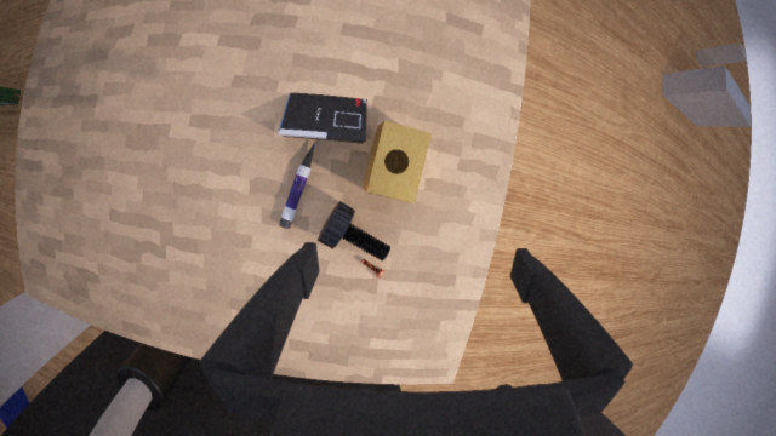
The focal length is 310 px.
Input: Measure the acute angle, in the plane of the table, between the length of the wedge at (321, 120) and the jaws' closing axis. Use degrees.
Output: 5
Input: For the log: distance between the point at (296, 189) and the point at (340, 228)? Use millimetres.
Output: 67
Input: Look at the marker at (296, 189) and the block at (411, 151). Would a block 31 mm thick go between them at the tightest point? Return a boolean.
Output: true
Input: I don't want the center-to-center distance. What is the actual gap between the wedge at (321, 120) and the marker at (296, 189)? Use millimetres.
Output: 4
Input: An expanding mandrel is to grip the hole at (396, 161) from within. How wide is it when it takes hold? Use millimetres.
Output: 24
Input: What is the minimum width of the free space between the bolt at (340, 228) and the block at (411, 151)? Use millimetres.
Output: 23
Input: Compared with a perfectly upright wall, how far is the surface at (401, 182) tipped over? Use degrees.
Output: 90
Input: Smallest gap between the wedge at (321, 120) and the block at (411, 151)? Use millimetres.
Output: 12
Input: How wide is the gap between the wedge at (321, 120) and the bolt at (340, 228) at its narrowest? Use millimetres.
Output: 63
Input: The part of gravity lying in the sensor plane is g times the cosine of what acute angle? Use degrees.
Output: 76
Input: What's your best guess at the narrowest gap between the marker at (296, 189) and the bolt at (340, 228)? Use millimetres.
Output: 33
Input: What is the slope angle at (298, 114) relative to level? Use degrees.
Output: 39
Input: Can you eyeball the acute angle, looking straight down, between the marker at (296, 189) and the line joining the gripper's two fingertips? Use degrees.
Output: 70
